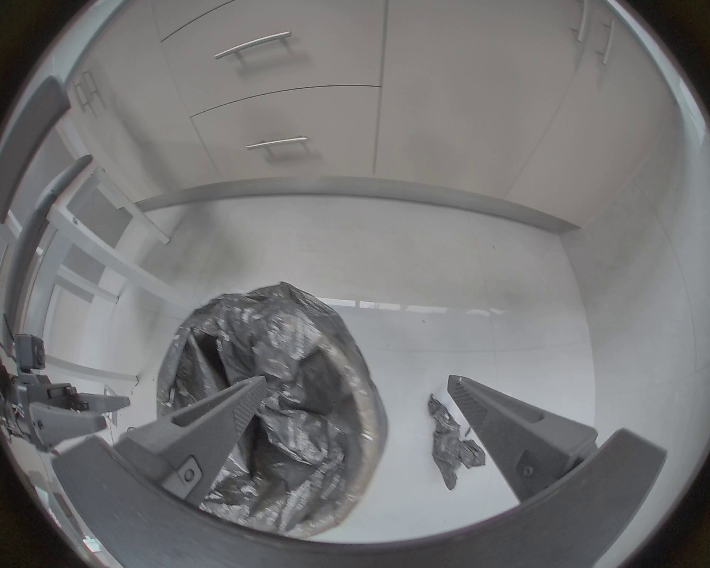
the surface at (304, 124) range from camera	0.345 m.
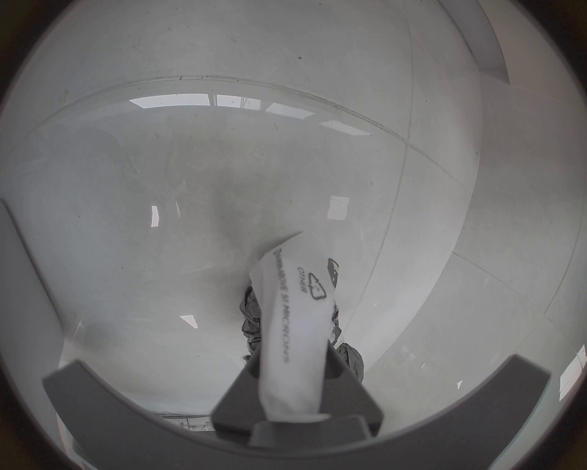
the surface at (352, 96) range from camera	0.089 m.
